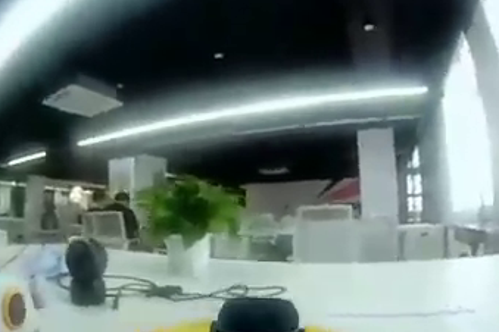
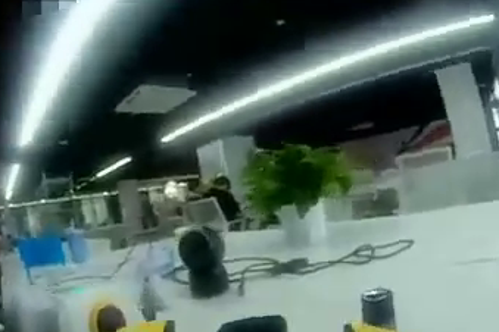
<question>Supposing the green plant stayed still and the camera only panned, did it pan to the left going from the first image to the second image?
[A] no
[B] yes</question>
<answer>B</answer>
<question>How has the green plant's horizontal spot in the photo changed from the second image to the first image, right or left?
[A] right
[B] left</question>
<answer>B</answer>
